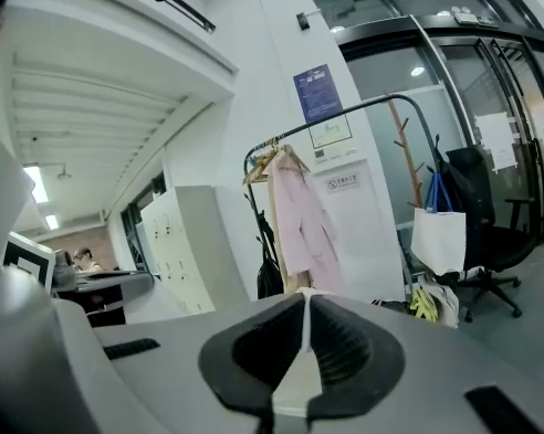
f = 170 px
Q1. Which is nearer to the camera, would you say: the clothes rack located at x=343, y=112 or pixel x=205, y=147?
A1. Pretty sure it's the clothes rack located at x=343, y=112.

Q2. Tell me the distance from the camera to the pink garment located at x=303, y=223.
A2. Its depth is about 756 mm.

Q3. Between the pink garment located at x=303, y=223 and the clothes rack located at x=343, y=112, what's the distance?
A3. Around 605 mm.

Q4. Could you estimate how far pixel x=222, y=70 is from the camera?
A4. Roughly 1336 mm.

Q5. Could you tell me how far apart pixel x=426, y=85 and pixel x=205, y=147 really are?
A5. Roughly 2388 mm in a straight line.

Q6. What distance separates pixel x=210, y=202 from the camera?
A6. Looks like 1676 mm.

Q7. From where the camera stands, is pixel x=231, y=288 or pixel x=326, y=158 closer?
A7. Pixel x=326, y=158 is nearer.

